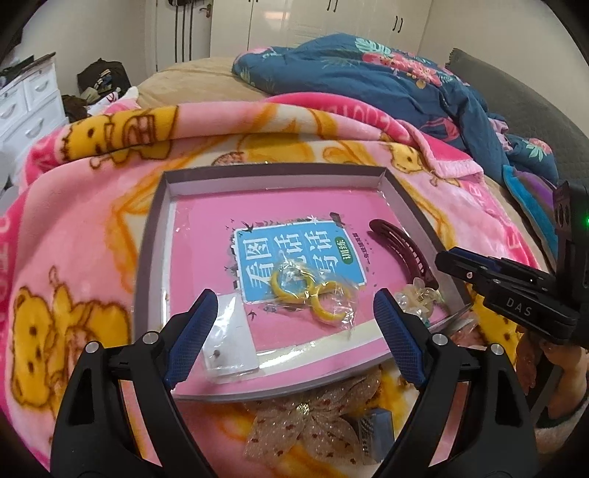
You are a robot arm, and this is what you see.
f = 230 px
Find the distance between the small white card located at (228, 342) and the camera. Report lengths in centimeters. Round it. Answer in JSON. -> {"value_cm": 15}
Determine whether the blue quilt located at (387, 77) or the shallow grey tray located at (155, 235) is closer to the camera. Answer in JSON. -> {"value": "shallow grey tray"}
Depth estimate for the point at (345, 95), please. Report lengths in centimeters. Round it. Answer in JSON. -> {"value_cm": 43}
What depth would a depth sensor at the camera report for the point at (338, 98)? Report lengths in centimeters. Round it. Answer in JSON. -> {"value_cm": 40}
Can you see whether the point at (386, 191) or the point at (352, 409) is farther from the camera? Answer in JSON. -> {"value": "point at (386, 191)"}
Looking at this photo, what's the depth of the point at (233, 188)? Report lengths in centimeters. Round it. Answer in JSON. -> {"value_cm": 27}
